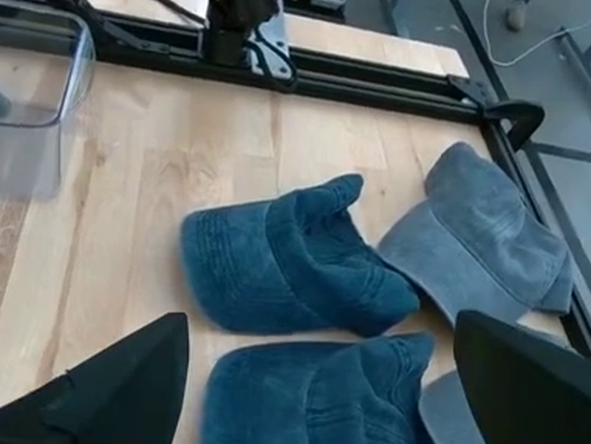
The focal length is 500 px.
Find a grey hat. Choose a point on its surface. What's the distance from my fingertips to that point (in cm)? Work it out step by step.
Where the fingertips would meet: pixel (320, 328), depth ~ 10.9 cm
Grey hat: pixel (469, 245), depth ~ 48.7 cm
Ahead = object depth - fingertip depth = 48.7 - 10.9 = 37.8 cm
Right of the fingertips ~ 18.2 cm
Down from the fingertips ~ -1.7 cm
Distance = sqrt(ahead**2 + right**2 + down**2) = sqrt(37.8**2 + 18.2**2 + (-1.7)**2) = 42.0 cm
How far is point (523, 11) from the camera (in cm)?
275.5
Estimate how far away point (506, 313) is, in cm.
48.3
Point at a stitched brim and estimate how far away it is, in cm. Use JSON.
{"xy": [420, 249], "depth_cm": 48.1}
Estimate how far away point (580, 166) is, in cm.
214.9
